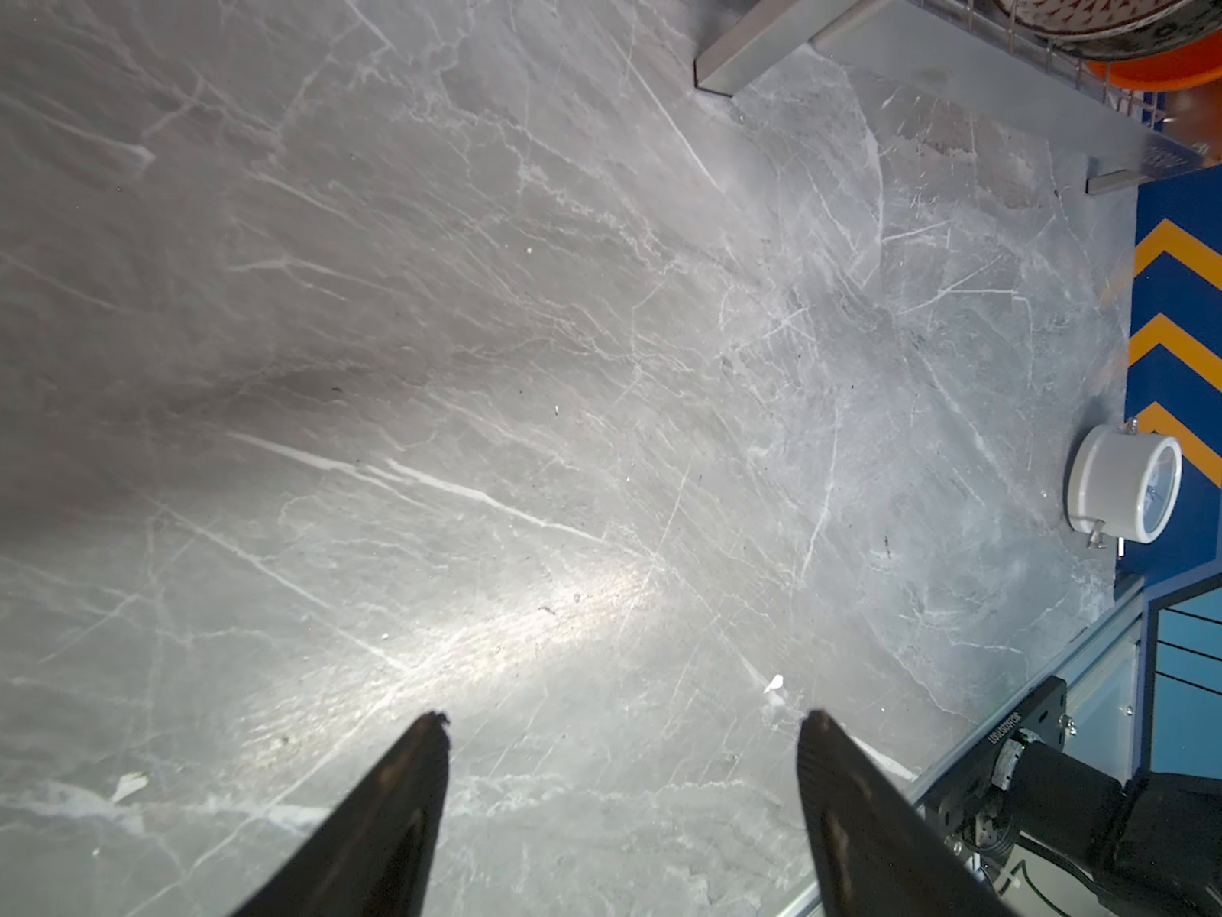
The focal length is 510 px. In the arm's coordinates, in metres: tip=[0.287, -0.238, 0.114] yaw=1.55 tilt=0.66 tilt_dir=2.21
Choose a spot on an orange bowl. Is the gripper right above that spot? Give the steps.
Orange bowl: at (1200, 65)
Going straight down, the gripper lands at: (479, 583)
Offset right in the image ≈ 0.362 m
Offset up in the image ≈ 0.226 m
Image right, in the arm's axes = (cos(yaw), sin(yaw)) = (cos(1.55), sin(1.55)) = (0.021, 1.000)
Image up, in the arm's axes = (-sin(yaw), cos(yaw)) = (-1.000, 0.021)
Move = offset right × image right + offset up × image up = 0.362 × (0.021, 1.000) + 0.226 × (-1.000, 0.021) = (-0.218, 0.367) m
Target = tip + move = (0.287, -0.238) + (-0.218, 0.367) = (0.069, 0.129) m
Distance to move = √((-0.218)² + 0.367²) = 0.427 m
Lined up (within 0.02 m)? 0.427 ≥ 0.02, so no
